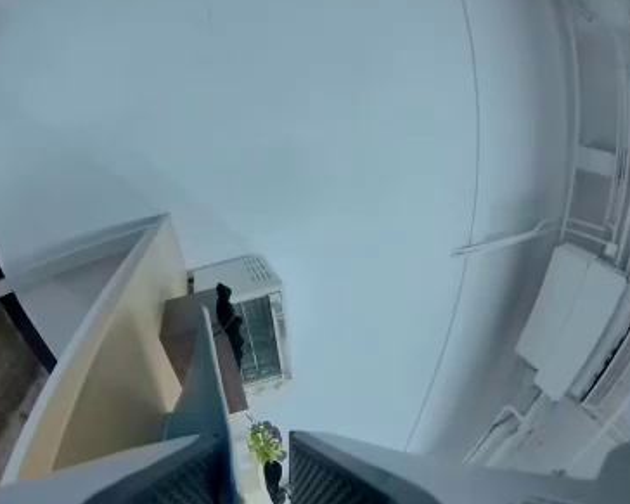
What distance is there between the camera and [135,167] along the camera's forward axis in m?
0.660

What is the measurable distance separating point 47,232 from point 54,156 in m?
0.246

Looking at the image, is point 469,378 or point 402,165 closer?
point 402,165

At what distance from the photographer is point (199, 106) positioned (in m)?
0.695

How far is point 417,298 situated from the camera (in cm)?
132.3

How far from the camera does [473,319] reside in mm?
1620

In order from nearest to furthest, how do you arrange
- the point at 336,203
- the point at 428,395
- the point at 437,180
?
the point at 336,203 < the point at 437,180 < the point at 428,395

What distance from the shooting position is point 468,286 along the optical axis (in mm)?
1472

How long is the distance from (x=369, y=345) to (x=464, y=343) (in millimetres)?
857

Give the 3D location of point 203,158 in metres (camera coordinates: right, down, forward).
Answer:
(-0.320, -0.295, 0.741)

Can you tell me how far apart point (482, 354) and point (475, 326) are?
1.318 feet

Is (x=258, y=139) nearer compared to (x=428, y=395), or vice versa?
(x=258, y=139)

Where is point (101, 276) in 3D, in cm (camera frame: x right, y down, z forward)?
(-66.6, 4.9, 64.8)

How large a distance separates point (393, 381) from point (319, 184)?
4.187 ft

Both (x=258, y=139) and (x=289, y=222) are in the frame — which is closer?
(x=258, y=139)

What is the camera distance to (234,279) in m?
0.714

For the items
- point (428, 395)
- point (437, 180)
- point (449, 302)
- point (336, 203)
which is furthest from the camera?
point (428, 395)

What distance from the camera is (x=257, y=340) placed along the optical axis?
0.691 metres

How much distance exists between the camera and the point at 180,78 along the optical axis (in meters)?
0.649

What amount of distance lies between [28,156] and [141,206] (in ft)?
1.322

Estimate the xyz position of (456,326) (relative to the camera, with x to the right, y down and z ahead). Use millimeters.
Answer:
(888, 420, 1560)

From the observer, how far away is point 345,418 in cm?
147.9

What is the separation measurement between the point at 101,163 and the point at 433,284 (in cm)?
148.0
